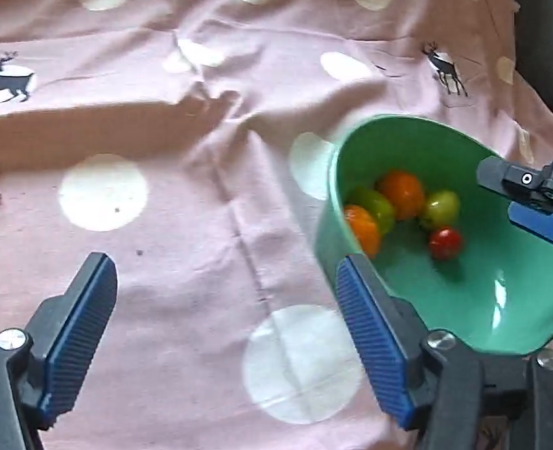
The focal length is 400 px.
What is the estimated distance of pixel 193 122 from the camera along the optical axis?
0.309m

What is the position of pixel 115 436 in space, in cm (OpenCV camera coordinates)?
(-8.1, 11.8, 18.1)

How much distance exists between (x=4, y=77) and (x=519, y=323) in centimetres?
49.5

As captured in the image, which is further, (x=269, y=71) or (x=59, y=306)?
(x=269, y=71)

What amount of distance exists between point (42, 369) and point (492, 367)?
0.096 m

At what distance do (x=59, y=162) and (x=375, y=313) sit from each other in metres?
0.269

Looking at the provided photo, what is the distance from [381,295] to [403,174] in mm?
233

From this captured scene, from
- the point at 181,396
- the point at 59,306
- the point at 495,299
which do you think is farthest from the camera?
the point at 495,299

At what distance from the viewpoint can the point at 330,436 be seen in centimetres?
18.9

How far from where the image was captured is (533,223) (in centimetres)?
20.9

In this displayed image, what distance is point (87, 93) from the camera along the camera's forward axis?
1.010ft

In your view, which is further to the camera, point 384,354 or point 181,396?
point 181,396

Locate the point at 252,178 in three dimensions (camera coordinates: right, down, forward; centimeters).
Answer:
(-1.7, -3.3, 28.4)

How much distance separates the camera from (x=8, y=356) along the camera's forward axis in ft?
0.217

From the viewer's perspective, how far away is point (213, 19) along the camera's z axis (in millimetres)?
422

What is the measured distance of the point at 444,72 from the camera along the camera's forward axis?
20.59 inches

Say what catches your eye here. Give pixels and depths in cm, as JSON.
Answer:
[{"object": "spotted cloth", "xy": [165, 8], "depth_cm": 40.9}]

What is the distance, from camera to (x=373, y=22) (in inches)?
20.57
